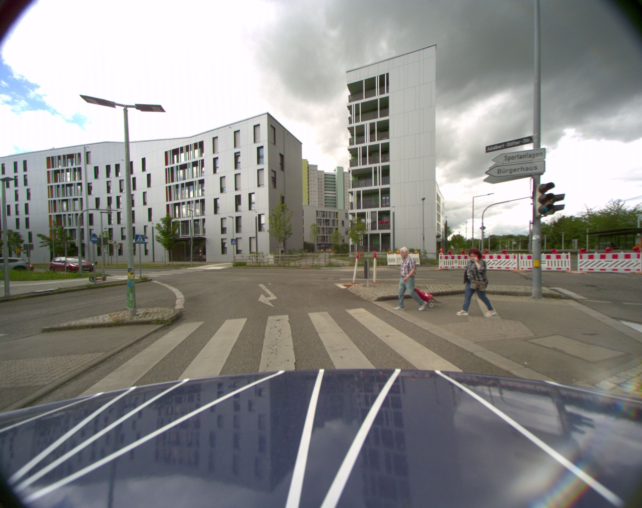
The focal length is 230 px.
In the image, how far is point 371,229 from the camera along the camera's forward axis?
28830 mm

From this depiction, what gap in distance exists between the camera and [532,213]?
20.5 ft

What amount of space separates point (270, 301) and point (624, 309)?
9.96 m

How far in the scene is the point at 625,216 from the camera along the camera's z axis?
43.8 metres

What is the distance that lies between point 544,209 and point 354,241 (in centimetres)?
2101

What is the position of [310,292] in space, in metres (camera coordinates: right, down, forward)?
(-0.48, 1.52, 9.65)

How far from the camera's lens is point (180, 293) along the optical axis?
10.2 meters

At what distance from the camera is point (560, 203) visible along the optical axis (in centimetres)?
592

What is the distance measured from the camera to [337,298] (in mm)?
8213

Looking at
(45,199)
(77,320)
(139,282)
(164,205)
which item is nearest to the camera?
(77,320)

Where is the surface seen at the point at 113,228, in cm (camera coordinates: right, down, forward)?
(-3749, -508, 4057)

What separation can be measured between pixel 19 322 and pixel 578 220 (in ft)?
325

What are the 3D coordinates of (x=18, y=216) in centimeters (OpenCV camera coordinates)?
(-6146, -803, 4558)

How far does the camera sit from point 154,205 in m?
36.7

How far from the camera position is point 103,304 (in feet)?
28.3

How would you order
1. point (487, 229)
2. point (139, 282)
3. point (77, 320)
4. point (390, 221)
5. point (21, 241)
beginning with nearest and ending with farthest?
point (77, 320)
point (139, 282)
point (487, 229)
point (390, 221)
point (21, 241)

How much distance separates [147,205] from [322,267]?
34.7m

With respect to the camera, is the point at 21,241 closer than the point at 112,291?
No

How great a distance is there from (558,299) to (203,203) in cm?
3756

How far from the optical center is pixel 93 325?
5.38 metres

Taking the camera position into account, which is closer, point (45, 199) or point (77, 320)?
point (77, 320)

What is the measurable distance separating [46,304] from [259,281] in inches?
336

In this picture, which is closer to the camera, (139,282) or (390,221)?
(139,282)
